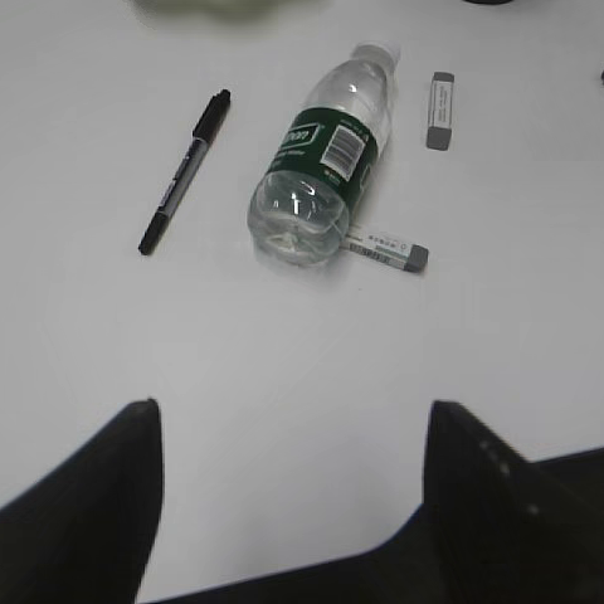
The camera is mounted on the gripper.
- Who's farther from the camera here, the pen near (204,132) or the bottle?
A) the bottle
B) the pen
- B)
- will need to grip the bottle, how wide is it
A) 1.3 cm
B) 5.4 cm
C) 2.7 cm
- B)
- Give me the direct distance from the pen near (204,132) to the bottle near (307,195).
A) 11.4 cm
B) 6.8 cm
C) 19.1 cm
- A)
